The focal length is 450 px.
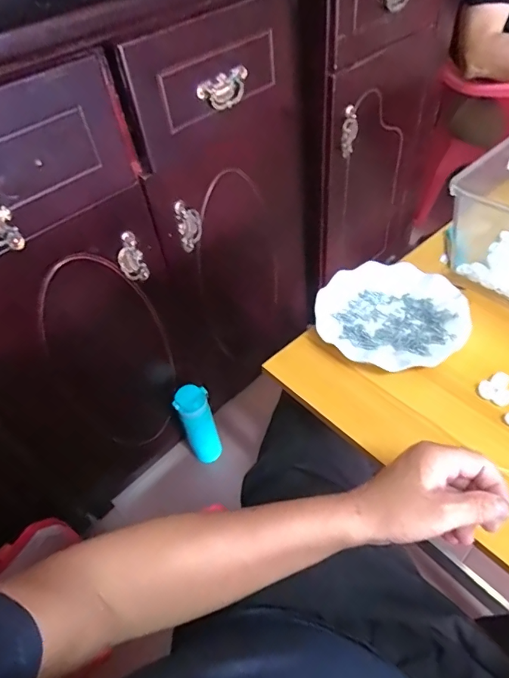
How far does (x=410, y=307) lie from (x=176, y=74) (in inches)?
16.73

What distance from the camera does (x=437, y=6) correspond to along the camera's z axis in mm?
820

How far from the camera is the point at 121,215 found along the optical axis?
2.083 ft

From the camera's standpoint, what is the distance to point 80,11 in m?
0.471

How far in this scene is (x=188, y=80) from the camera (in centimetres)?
59.0

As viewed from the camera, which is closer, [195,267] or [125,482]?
[195,267]

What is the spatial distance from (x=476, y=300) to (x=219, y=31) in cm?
48.4

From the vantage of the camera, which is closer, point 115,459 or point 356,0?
point 356,0

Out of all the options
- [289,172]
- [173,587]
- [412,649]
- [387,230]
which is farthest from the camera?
[387,230]

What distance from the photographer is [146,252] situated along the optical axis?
710 mm

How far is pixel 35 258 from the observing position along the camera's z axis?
1.883ft

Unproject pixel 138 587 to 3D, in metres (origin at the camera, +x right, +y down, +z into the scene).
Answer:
(-0.086, 0.185, 0.336)

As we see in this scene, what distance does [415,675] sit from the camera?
38.2cm

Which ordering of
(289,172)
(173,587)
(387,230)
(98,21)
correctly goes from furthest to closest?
(387,230) → (289,172) → (98,21) → (173,587)

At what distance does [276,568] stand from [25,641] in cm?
19.1

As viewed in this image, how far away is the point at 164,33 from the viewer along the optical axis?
541 millimetres

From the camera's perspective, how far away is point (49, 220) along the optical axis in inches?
21.86

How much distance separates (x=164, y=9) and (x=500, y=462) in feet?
2.043

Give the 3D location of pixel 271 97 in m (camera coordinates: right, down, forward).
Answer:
(0.026, -0.373, 0.695)

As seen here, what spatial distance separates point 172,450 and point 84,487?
0.682ft

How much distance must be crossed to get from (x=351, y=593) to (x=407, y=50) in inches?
35.97

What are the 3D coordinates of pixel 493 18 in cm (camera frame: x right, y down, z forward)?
(53.3, -71.5, 100.4)
